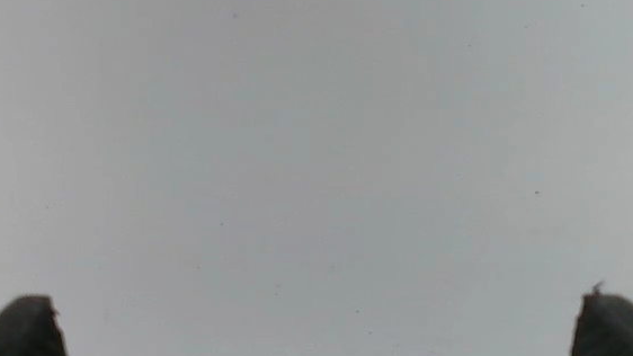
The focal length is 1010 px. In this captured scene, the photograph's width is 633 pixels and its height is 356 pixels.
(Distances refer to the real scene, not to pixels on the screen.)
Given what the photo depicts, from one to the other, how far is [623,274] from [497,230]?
0.124ft

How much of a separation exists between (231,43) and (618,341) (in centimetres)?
29.1

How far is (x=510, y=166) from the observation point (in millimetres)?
328

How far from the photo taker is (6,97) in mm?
362

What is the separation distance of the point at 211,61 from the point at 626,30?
0.15 metres

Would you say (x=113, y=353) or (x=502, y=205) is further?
(x=502, y=205)

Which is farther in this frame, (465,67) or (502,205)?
(465,67)

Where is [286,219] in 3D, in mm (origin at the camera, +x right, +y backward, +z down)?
(-9, -315, 13)

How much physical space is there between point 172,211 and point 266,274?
0.04m

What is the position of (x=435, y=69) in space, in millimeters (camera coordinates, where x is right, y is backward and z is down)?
(43, -363, -39)

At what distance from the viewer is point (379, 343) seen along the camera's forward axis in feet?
0.93

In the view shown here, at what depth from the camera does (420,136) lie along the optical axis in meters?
0.34

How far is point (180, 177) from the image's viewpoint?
0.33m

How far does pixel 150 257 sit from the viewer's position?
0.31m

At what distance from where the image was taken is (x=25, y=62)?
0.38 m

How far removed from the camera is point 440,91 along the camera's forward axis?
35.5cm

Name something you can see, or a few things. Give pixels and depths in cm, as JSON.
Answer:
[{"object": "white table", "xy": [268, 32], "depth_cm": 38.3}]

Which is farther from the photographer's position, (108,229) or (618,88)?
(618,88)
